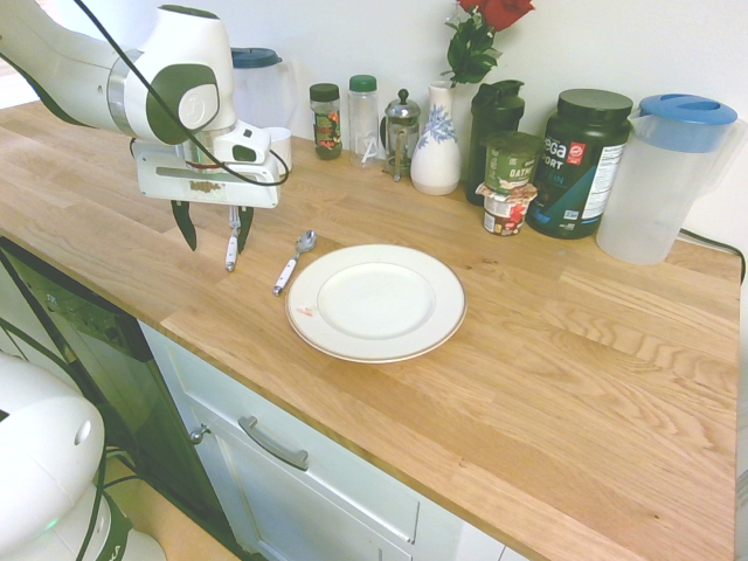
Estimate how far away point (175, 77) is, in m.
0.480
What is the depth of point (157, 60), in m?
0.479
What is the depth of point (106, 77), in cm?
47.5
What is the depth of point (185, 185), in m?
0.662
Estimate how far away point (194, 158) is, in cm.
60.9
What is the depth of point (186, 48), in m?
0.505
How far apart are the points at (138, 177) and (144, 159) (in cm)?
3.2
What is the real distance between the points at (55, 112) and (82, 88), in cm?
6.2
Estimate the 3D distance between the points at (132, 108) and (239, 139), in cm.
15.7
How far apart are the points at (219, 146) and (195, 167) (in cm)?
5.4
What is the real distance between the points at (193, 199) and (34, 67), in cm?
24.7
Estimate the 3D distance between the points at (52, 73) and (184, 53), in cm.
13.2
